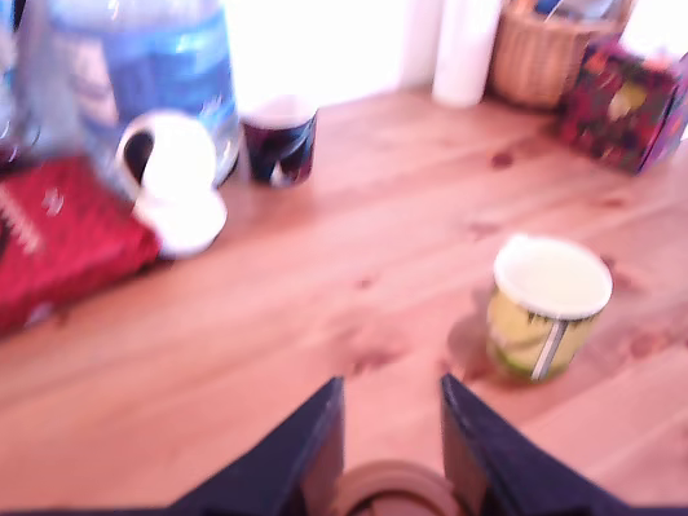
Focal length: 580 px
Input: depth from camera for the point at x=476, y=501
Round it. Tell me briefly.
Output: From the lens, the point at x=476, y=501 is about 9cm away.
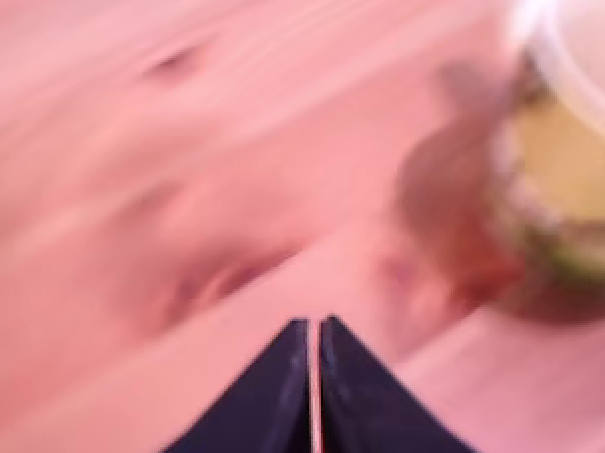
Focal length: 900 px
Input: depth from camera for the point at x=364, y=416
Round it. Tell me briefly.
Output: From the lens, the point at x=364, y=416 is about 10cm away.
